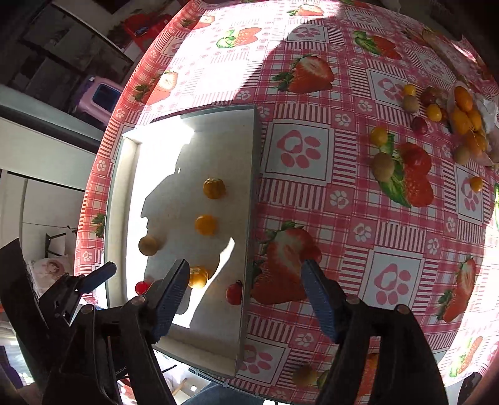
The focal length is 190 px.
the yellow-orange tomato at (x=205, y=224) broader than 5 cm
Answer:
No
